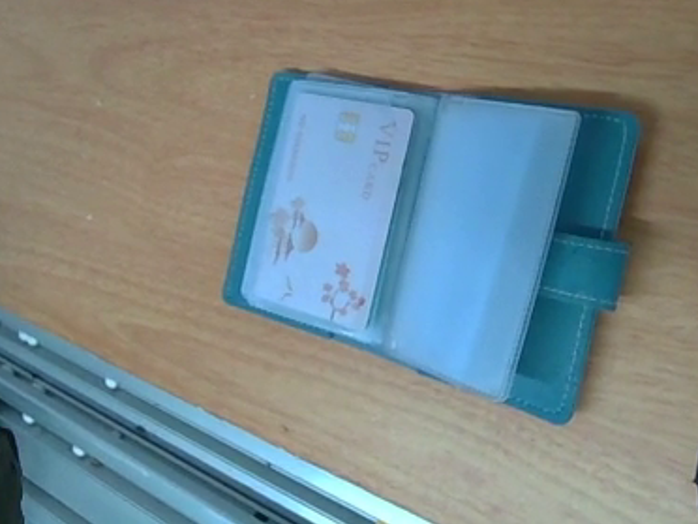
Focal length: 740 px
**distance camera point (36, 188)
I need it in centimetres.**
41.0

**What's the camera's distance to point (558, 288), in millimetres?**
235

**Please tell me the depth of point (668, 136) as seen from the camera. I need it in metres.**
0.238

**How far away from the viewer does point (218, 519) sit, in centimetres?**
32.8

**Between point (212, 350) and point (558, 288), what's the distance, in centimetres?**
16.6

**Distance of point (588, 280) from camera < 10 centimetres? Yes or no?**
no

